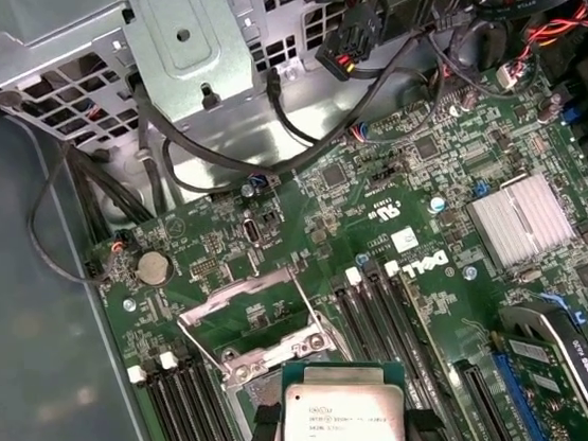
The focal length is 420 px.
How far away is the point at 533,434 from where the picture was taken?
0.721 ft

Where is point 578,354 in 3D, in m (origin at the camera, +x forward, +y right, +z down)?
(0.171, 0.120, 0.056)

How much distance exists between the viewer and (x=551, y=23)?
0.233 m

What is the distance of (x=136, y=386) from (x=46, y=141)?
0.532 feet

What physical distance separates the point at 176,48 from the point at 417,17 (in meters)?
0.120

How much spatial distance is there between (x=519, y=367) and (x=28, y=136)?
31.5cm

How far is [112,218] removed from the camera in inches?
10.89

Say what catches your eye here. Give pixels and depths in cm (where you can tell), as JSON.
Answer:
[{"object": "cpu cover", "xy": [242, 300]}, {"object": "green circuit board", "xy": [307, 208], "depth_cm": 25.5}]

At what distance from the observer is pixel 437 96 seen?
25.0cm

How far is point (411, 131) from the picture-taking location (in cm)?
25.4

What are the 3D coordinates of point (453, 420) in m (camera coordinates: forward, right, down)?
(0.230, 0.091, 0.113)

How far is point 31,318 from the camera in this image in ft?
0.638

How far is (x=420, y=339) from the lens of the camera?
23.2cm

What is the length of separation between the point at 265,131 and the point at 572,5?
18.4 centimetres

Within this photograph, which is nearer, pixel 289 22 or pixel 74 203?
pixel 289 22

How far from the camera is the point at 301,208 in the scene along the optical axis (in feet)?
0.836

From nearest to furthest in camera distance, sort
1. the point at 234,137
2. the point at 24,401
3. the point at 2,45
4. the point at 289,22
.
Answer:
the point at 24,401, the point at 2,45, the point at 289,22, the point at 234,137

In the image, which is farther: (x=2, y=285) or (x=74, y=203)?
(x=74, y=203)
